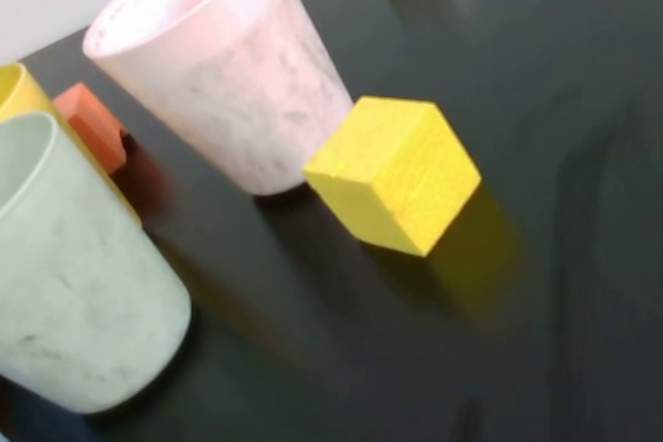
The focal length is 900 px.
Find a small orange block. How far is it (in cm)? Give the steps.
Pixel: (90, 122)
Opposite edges: (67, 89), (125, 162)
Apparent span = √((125 − 67)² + (162 − 89)²) = 93 px
Actual span ≈ 5.0 cm
Depth = focal length × actual span / apparent span = 900 × 5.0 / 93 = 48.4 cm
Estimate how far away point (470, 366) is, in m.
0.253
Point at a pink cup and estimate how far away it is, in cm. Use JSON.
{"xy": [229, 59], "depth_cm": 31.8}
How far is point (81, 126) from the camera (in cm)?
45.1
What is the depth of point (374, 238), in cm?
30.7
